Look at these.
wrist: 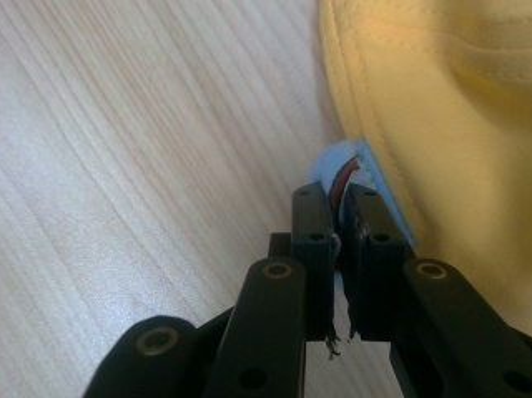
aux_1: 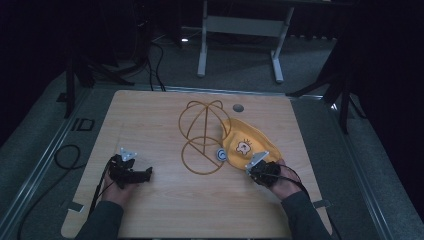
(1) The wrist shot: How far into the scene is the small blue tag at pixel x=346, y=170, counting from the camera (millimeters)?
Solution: roughly 106 mm
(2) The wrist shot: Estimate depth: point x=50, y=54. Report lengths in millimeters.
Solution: roughly 122 mm
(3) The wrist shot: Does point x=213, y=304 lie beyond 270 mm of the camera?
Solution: no
